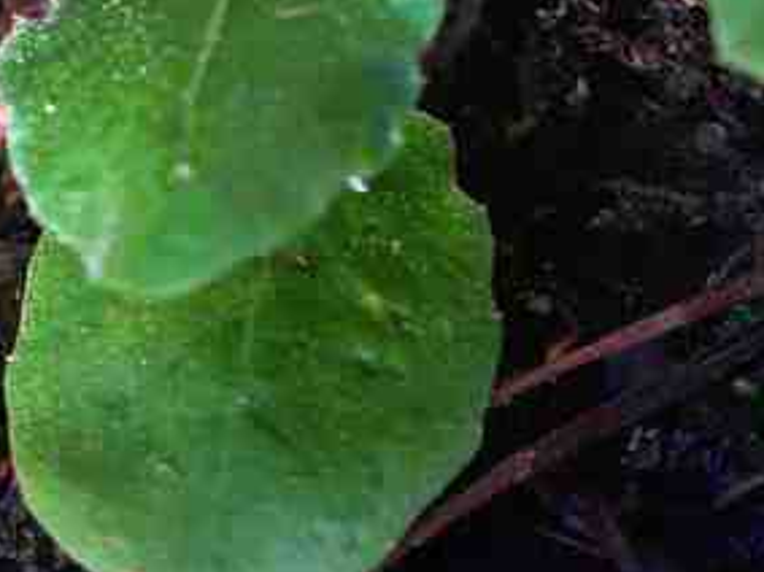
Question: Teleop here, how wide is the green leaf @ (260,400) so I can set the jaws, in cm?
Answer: around 3.4 cm

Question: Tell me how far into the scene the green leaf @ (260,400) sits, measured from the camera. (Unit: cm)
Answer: around 18.5 cm

